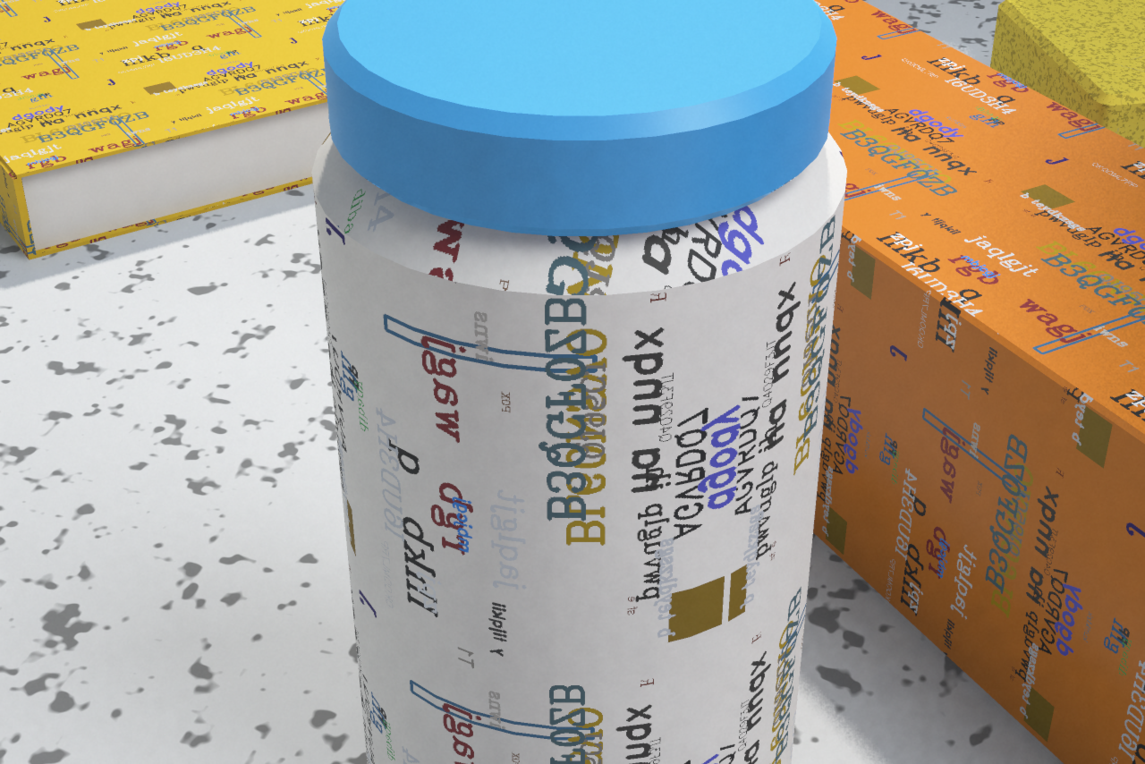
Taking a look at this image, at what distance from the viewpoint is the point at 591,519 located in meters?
0.215

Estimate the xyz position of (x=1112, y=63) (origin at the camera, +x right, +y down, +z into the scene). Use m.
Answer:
(0.137, -0.081, 0.441)

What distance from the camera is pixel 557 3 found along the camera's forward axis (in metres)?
0.219

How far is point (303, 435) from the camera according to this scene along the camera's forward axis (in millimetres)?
366

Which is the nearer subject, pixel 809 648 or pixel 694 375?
pixel 694 375

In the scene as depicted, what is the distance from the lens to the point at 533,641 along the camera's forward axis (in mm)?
227

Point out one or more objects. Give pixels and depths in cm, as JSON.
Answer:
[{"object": "jar", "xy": [579, 369], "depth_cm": 20.3}]

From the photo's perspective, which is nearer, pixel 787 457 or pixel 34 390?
pixel 787 457

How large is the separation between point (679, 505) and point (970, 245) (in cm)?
10.3

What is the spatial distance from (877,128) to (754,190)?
14.1 centimetres

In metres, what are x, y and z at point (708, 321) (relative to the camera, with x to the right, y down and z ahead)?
(0.016, -0.007, 0.204)

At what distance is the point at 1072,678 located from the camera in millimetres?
278

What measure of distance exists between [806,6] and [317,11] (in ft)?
1.022

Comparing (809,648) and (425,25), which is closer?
(425,25)

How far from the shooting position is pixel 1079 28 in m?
0.460

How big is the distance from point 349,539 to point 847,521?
4.48 inches

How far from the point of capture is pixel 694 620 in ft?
0.751

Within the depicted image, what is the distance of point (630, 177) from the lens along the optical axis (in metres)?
0.193
